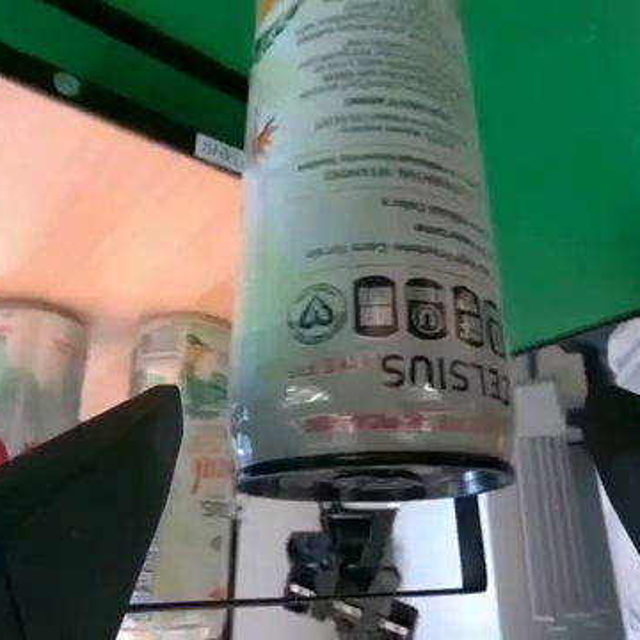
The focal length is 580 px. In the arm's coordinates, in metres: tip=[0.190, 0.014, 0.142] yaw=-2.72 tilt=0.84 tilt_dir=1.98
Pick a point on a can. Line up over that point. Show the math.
Can: pixel (372, 267)
Spot straight below the gripper: (399, 420)
Error right in the picture ≈ -0.006 m
Error up in the picture ≈ 0.015 m
Picture right, in the arm's axes = (cos(yaw), sin(yaw)) = (cos(-2.72), sin(-2.72)) = (-0.912, -0.409)
Picture up, in the arm's axes = (-sin(yaw), cos(yaw)) = (0.409, -0.912)
Move = error right × picture right + error up × picture up = -0.006 × (-0.912, -0.409) + 0.015 × (0.409, -0.912) = (0.012, -0.011) m
New position = tip + move = (0.190, 0.014) + (0.012, -0.011) = (0.202, 0.003) m
Distance to move = √(0.012² + (-0.011)²) = 0.016 m
Lined up before the move (within 0.02 m)? 0.016 < 0.02, so yes
